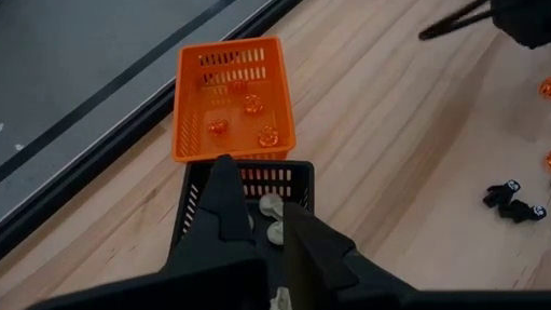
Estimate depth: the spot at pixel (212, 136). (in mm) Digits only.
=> 390
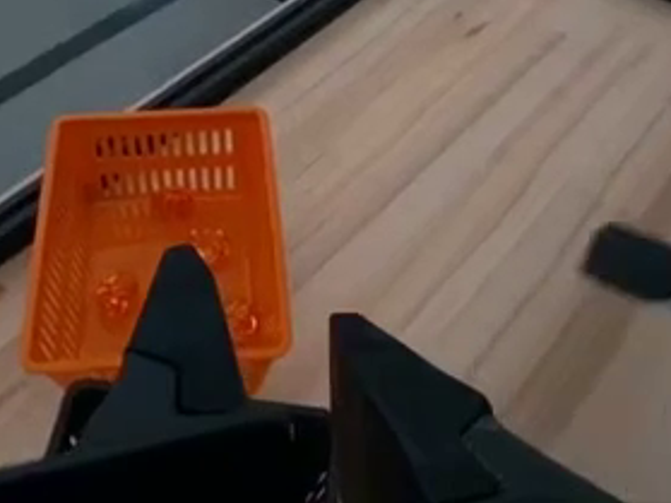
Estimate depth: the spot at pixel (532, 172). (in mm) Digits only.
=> 484
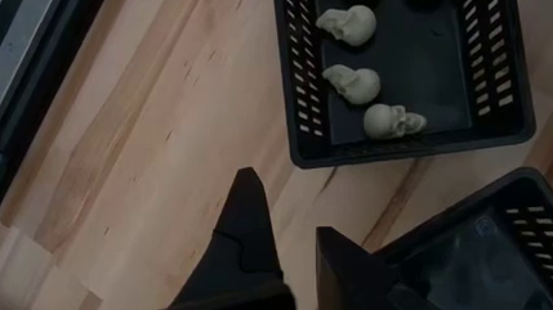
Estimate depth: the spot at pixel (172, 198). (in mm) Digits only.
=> 282
